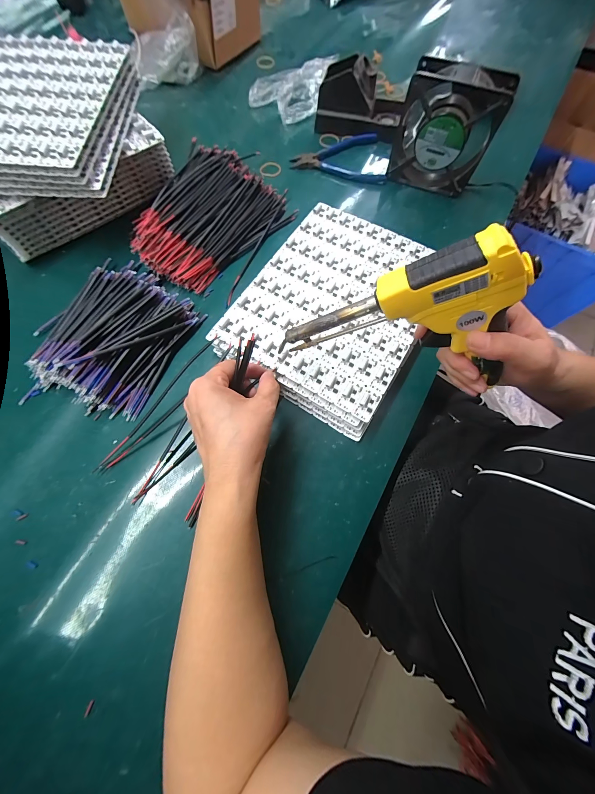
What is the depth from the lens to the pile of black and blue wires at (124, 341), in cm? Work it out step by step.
Opposite edges: (115, 269), (21, 404)
Real size parallel to the image plane: about 19.2 cm
Size in pixels = sqrt((115 - 21)^2 + (404 - 269)^2) = 165 px
Focal length: about 270 px
Depth = focal length * real size / size in pixels = 270 * 19.2 / 165 = 31.4 cm
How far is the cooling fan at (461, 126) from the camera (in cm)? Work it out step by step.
Opposite edges: (470, 63), (433, 193)
Real size parallel to the image plane: about 18.3 cm
Size in pixels = sqrt((470 - 433)^2 + (193 - 63)^2) = 135 px
Depth = focal length * real size / size in pixels = 270 * 18.3 / 135 = 36.6 cm
